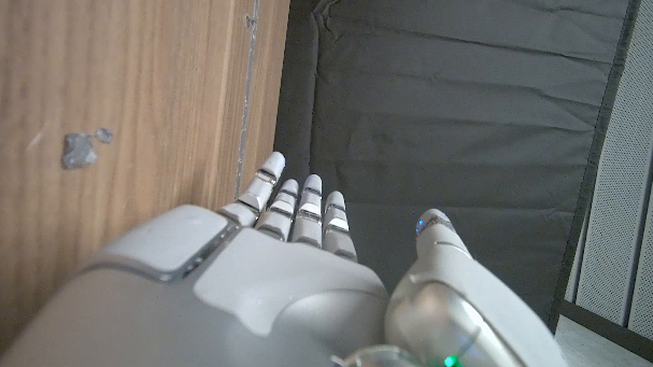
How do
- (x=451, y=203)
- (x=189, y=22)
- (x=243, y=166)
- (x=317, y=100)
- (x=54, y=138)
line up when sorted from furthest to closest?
(x=451, y=203) > (x=317, y=100) > (x=243, y=166) > (x=189, y=22) > (x=54, y=138)

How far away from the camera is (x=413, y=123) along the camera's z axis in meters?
0.575

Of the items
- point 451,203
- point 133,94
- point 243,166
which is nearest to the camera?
point 133,94

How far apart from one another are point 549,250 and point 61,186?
2.953ft

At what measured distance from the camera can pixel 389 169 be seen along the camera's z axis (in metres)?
0.580

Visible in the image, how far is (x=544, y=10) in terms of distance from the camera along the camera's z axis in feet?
1.897

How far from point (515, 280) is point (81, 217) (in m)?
0.840

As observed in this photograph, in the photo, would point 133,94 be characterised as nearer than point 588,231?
Yes

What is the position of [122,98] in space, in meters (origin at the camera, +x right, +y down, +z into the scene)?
(-0.089, -0.034, 0.106)

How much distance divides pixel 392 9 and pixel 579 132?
0.562 meters

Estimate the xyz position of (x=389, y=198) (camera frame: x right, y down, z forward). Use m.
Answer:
(0.156, 0.035, 0.586)

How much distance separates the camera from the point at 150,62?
121mm

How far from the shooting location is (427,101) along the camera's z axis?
57.4 centimetres

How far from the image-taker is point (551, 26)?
1.911ft

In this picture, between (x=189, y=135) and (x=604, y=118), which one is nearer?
(x=189, y=135)

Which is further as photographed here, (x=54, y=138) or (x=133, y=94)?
(x=133, y=94)

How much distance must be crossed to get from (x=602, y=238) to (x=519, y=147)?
90.3 cm

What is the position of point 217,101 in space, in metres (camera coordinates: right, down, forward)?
(-0.094, -0.066, 0.210)

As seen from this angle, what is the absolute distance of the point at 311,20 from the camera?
0.543 m

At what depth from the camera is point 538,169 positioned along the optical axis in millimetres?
614

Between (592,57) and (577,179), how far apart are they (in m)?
0.280

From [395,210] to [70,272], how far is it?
1.862 ft

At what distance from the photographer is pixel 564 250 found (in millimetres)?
641
